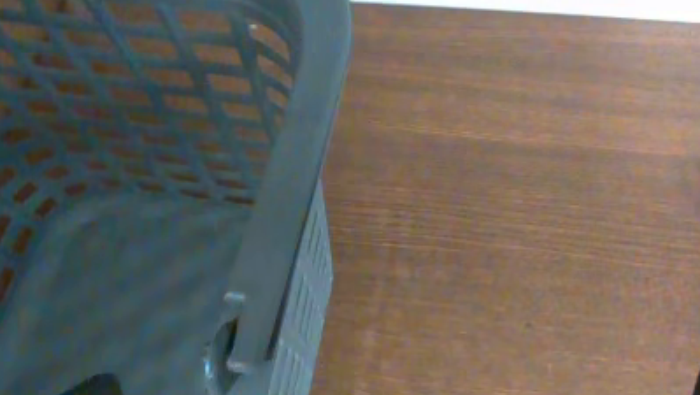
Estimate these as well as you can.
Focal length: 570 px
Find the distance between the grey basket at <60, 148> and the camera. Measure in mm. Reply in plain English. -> 437 millimetres.
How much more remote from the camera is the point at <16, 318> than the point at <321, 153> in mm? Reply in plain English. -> Estimated 272 millimetres.
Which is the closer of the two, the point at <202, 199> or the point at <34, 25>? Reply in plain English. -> The closer one is the point at <34, 25>.
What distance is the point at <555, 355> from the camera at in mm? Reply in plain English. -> Somewhere near 410 millimetres.
